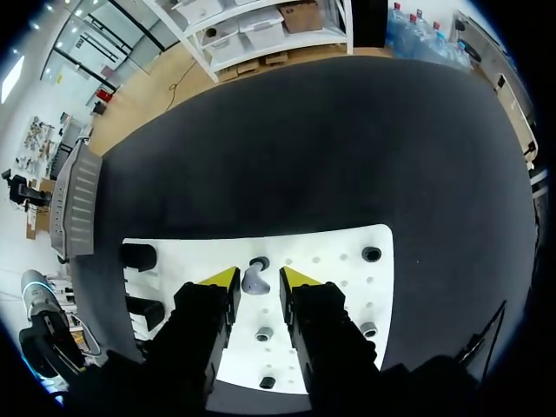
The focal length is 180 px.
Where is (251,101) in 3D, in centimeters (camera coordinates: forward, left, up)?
(17.6, 1.6, 10.9)

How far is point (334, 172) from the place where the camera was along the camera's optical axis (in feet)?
0.44

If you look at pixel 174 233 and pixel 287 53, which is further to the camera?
pixel 287 53

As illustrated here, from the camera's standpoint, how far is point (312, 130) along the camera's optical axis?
0.484 ft

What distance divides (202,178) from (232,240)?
0.07 m

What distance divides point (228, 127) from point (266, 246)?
0.409ft

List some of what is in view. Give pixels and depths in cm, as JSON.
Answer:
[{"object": "small lavender earbud", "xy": [254, 281], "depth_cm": 9.9}]

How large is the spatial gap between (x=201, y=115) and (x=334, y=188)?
0.567 feet

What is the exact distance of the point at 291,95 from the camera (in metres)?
0.16

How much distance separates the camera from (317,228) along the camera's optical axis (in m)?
0.13

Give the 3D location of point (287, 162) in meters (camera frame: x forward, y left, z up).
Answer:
(0.148, -0.017, 0.033)

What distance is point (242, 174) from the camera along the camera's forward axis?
15.9 cm

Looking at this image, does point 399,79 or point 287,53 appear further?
point 287,53

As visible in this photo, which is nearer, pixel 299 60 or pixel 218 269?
pixel 218 269

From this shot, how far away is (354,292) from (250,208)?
0.10 m

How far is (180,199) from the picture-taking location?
17.6 cm

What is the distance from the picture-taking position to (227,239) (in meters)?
0.15

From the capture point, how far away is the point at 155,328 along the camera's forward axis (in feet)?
0.50
